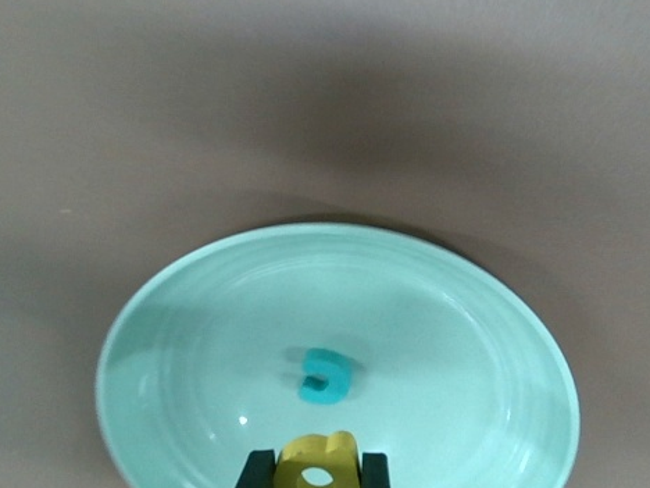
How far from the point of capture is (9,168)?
0.212 meters

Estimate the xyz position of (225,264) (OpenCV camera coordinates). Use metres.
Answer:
(-0.037, 0.008, 0.203)

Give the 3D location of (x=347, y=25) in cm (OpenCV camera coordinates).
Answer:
(0.8, -6.9, 17.6)

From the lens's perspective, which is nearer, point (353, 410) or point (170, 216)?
point (170, 216)

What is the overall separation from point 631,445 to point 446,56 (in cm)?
19.4

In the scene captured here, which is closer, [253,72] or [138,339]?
[253,72]

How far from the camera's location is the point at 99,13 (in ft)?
0.603

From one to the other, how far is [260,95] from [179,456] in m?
0.171

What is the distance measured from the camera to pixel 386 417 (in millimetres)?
239

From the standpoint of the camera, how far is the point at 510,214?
0.642 ft

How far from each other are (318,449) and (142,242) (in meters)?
0.117

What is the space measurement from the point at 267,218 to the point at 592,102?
4.75 inches

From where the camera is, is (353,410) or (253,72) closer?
(253,72)

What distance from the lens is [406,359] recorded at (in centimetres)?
22.3

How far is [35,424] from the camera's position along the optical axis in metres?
0.273

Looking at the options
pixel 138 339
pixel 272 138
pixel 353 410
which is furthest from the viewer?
pixel 353 410

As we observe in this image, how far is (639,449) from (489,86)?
0.182m

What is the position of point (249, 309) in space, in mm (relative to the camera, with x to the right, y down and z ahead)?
(-31, 27, 221)

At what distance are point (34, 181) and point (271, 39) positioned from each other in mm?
109

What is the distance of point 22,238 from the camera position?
0.737 ft

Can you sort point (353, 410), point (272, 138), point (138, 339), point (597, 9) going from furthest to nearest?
point (353, 410), point (138, 339), point (272, 138), point (597, 9)

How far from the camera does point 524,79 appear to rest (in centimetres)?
17.6

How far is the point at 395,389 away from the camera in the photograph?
0.231 metres
